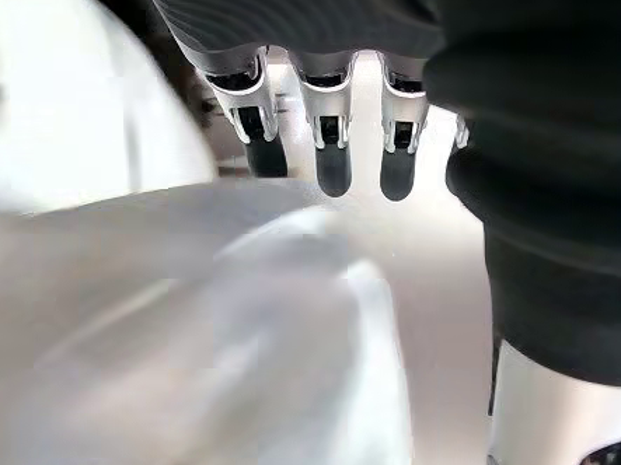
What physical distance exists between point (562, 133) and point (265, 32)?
8.7 cm

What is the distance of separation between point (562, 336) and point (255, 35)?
0.325 feet

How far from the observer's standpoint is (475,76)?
5.5cm

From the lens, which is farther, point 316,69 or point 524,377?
point 316,69

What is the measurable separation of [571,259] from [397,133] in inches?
4.61

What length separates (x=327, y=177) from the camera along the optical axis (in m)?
0.167

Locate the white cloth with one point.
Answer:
(181,383)

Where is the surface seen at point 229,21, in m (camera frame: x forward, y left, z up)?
(0.111, 0.018, 0.048)

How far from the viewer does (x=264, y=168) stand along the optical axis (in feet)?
0.540

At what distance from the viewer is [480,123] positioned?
0.059m

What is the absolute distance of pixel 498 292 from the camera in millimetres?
66

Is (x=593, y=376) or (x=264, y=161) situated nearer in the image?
(x=593, y=376)

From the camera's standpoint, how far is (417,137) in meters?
0.161

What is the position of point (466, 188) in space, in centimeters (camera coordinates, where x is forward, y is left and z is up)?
(6.5, -2.4, 0.7)

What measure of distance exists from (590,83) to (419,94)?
0.328ft

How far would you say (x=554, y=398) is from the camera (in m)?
0.062

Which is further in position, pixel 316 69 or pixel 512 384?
pixel 316 69

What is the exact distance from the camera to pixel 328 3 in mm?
98
